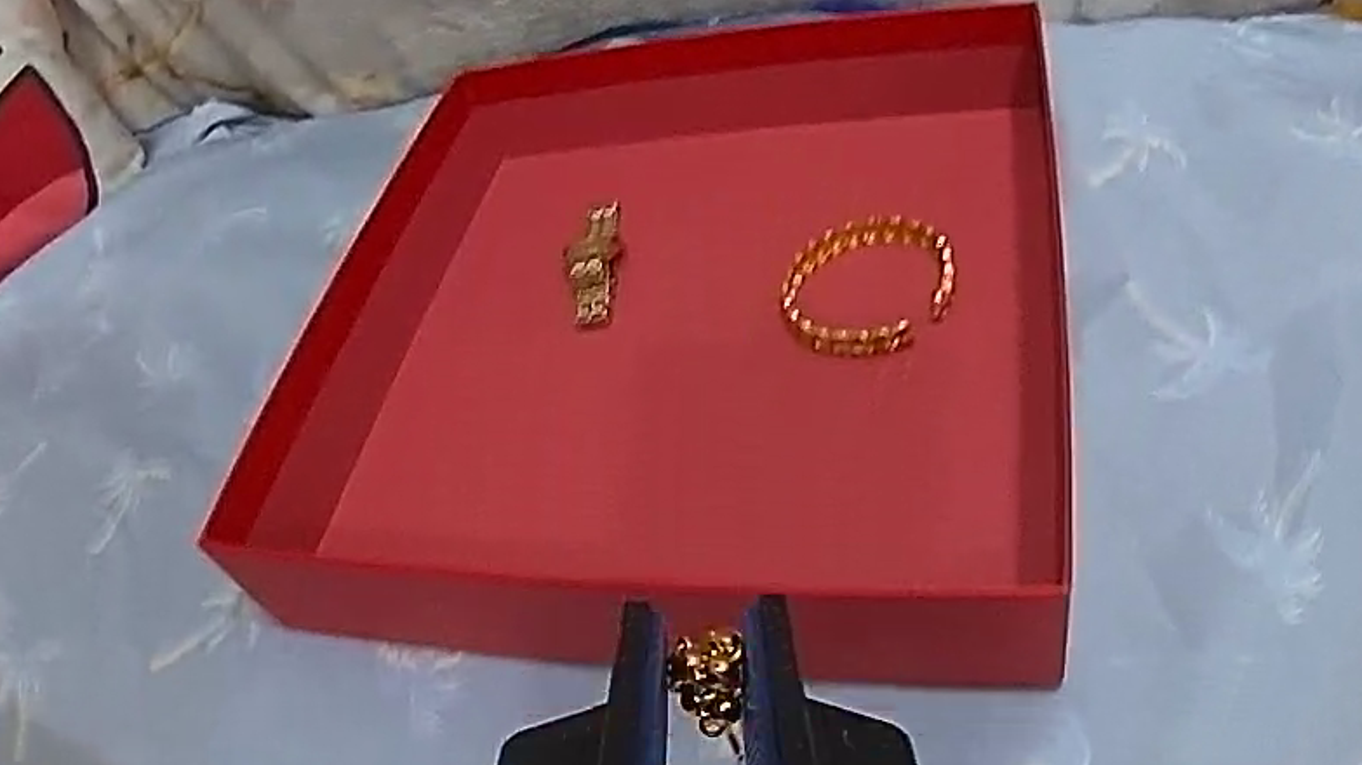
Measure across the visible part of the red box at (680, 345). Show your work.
True size ≈ 25.2 cm
Edge pixels: (296, 345), (1065, 345)
Size in the image = 1065 - 296 = 769 px
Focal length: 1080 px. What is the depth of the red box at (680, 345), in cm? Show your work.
Distance = focal length * true size / size in the image = 1080 * 25.2 / 769 = 35.4 cm
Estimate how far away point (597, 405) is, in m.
0.356
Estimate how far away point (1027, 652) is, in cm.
23.9
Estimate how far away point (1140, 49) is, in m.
0.415
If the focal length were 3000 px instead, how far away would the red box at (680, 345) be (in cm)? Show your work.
Distance = focal length * true size / size in the image = 3000 * 25.2 / 769 = 98.3 cm
